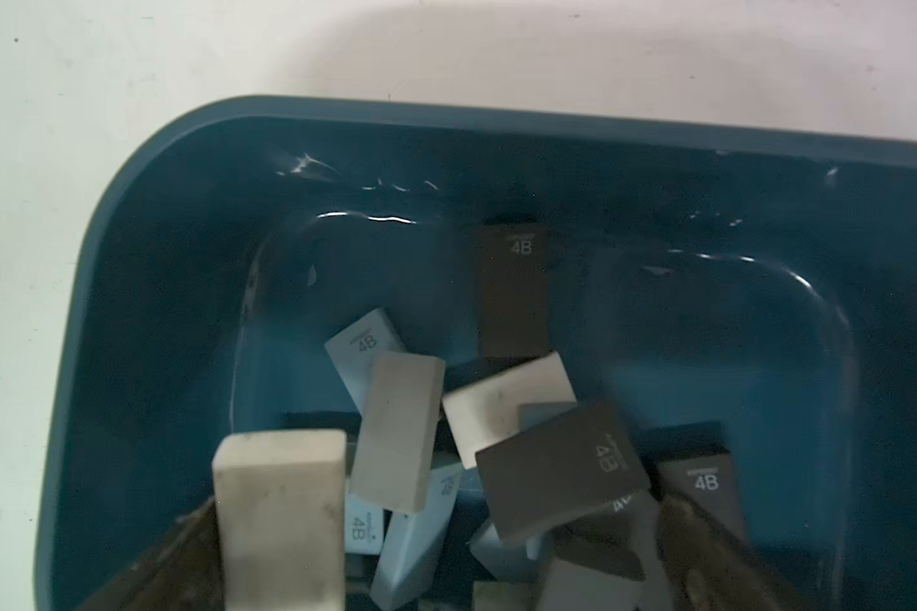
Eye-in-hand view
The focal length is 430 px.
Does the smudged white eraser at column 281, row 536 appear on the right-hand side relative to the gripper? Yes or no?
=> No.
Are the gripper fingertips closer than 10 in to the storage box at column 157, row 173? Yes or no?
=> Yes.
